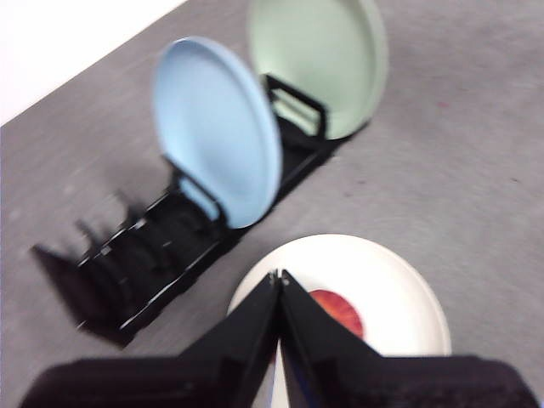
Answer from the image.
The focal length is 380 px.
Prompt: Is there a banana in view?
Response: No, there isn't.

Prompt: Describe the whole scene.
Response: A black rack on a grey speckled surface holds a light blue plate and a pale green plate upright. A white round dish lies nearby with something red on it. The dark gripper is in the foreground, partly covering the dish.

Prompt: Measure the spot at x=22, y=237 to the spot at x=25, y=84, straight line. Measure in cm. Just the number.
Response: 28.8

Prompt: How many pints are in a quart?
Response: Two pints

Prompt: What's the distance to the spot at x=523, y=61 from the camera position? Measure in cm. Just the number.
Response: 52.4

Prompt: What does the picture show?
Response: It shows a robot gripper above a white dish with a red item on it, beside a black rack holding two plates.

Prompt: Distance from the spot at x=523, y=61 to the spot at x=448, y=105? Measure in cm. Just the number.
Response: 12.8

Prompt: Based on this photo, what's the distance between the plate at x=391, y=290 and the point at x=342, y=310? Measure in cm. Just the number.
Response: 7.5

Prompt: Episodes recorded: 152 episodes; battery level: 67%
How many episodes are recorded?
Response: 152 episodes have been recorded.

